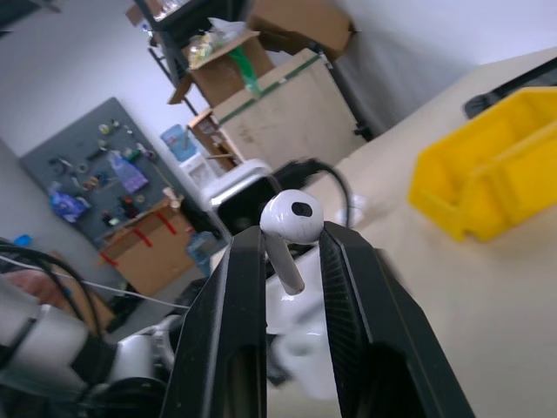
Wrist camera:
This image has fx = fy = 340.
Give me the depth of point (251,106). Use a full sentence. -> Point (251,106) is at a depth of 1137 mm.
Next, the distance between point (228,76) and point (137,347). Use a full sentence. -> The real-world distance between point (228,76) and point (137,347) is approximately 958 mm.
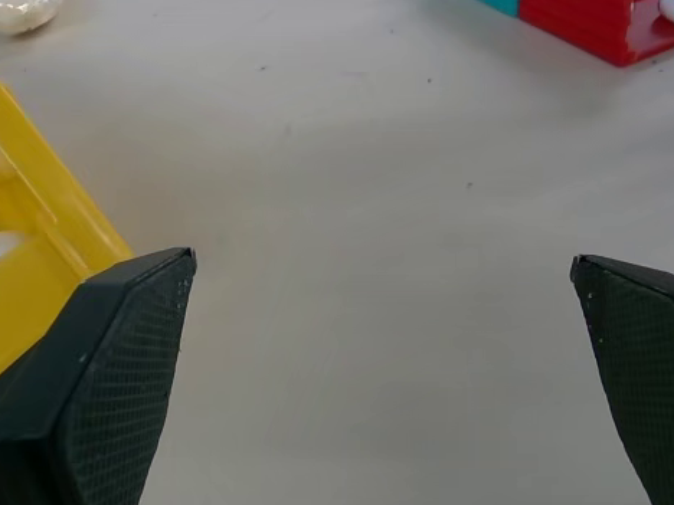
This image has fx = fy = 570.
Give me the depth of point (448,3). Use a full sentence. -> Point (448,3) is at a depth of 355 mm.
Next, the distance between point (7,206) and point (663,281). Use a full sentence. -> The real-world distance between point (7,206) and point (663,281) is approximately 242 mm.
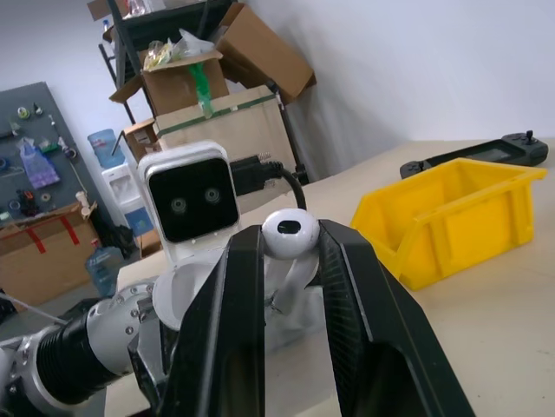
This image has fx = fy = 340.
Give me the depth of point (469,257). Use a full sentence. -> Point (469,257) is at a depth of 359 mm.
Next, the distance between point (375,281) and point (469,257). Use a full sentence. -> The real-world distance between point (375,281) and point (469,257) is approximately 349 mm.
